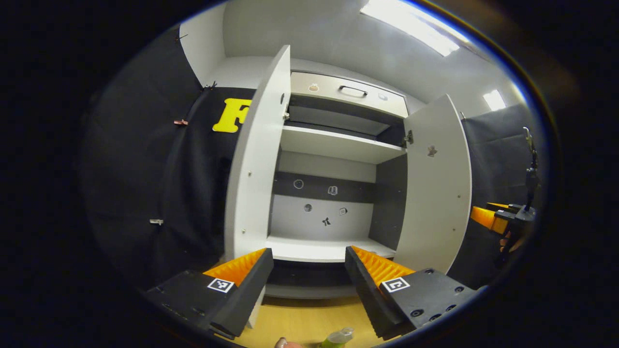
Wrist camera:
In the comparison between the tall white-and-grey cabinet at x=333, y=193 and the surface at x=276, y=119, the closer to the camera is the surface at x=276, y=119.
In the comparison between the surface at x=422, y=257 and the surface at x=294, y=77, the closer to the camera is the surface at x=422, y=257.
In the comparison between the surface at x=423, y=231 and the surface at x=254, y=68, the closer to the camera is the surface at x=423, y=231.
In the comparison between the surface at x=361, y=144 and the surface at x=218, y=103, the closer to the camera is the surface at x=361, y=144.
The straight-line distance between the tall white-and-grey cabinet at x=333, y=193 and the surface at x=254, y=68 is 150.3 cm.
